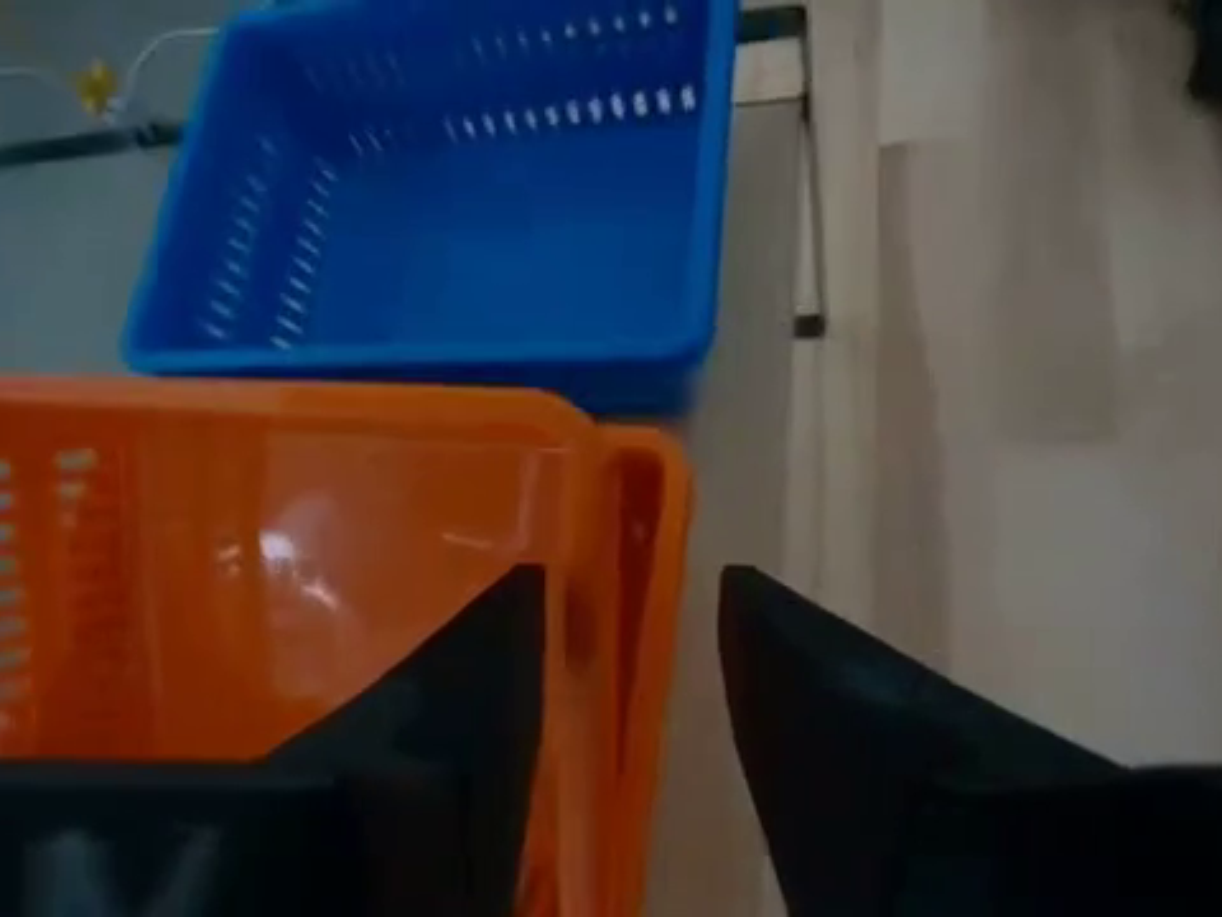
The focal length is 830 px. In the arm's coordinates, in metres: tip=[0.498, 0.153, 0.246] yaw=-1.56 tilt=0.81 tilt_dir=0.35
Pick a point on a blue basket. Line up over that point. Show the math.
Blue basket: pixel (444, 217)
Spot straight below the gripper: (809, 749)
Offset right in the picture ≈ -0.079 m
Offset up in the picture ≈ 0.148 m
Picture right, in the arm's axes = (cos(yaw), sin(yaw)) = (cos(-1.56), sin(-1.56)) = (0.011, -1.000)
Picture up, in the arm's axes = (-sin(yaw), cos(yaw)) = (1.000, 0.011)
Move = offset right × picture right + offset up × picture up = -0.079 × (0.011, -1.000) + 0.148 × (1.000, 0.011) = (0.147, 0.081) m
Target = tip + move = (0.498, 0.153) + (0.147, 0.081) = (0.645, 0.234) m
Distance to move = √(0.147² + 0.081²) = 0.168 m
Lined up before moving (within 0.02 m)? 0.168 ≥ 0.02, so no
